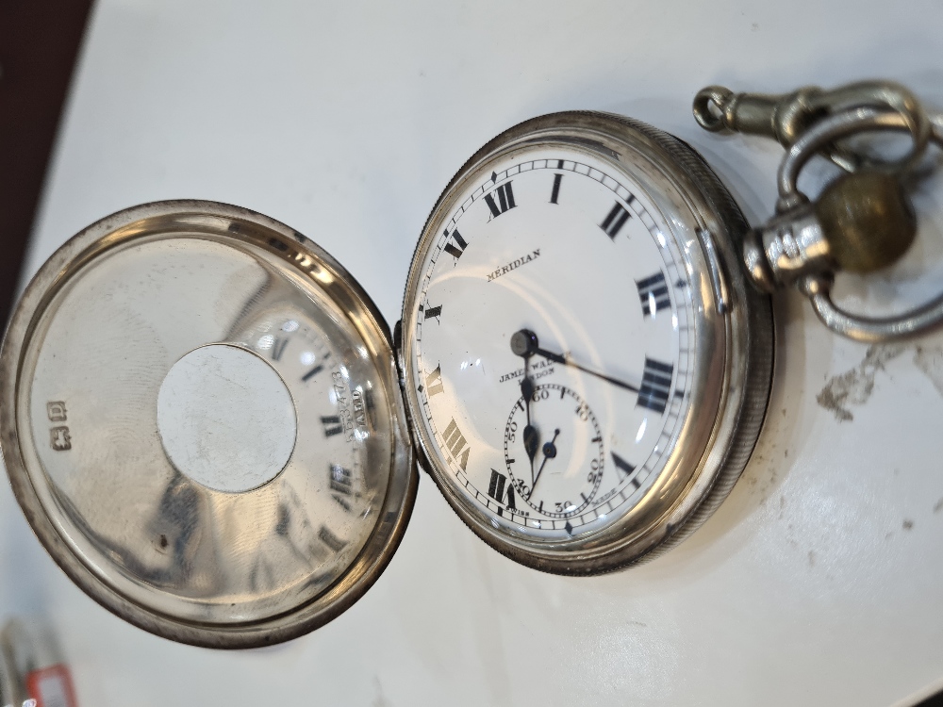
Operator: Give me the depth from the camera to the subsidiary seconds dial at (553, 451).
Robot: 0.127 meters
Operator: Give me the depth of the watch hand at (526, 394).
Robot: 0.130 meters
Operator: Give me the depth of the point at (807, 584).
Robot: 0.120 meters
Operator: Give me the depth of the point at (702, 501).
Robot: 0.119 meters
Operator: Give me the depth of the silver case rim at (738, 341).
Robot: 0.116 meters
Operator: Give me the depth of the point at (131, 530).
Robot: 0.170 meters
